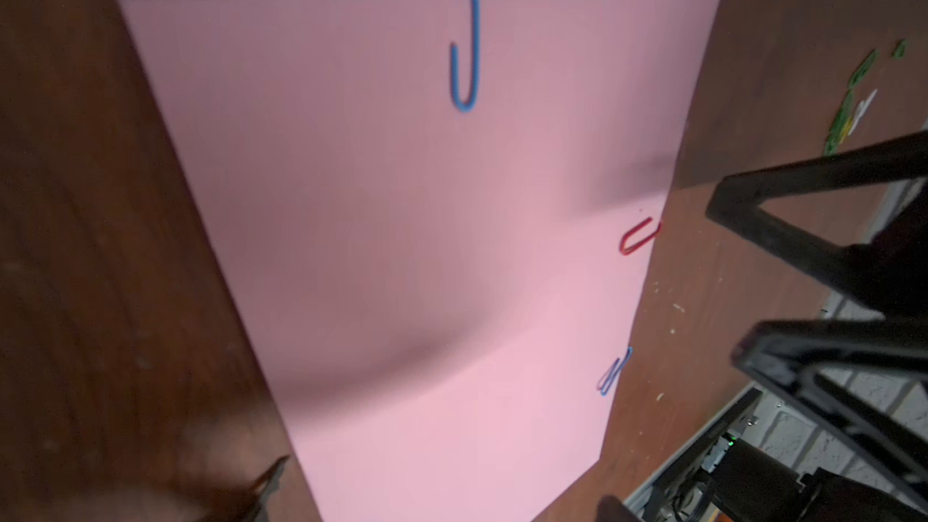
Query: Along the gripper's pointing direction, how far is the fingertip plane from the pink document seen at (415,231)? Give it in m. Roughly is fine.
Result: It's 0.02 m.
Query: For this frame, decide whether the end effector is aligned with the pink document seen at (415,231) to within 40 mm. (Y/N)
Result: N.
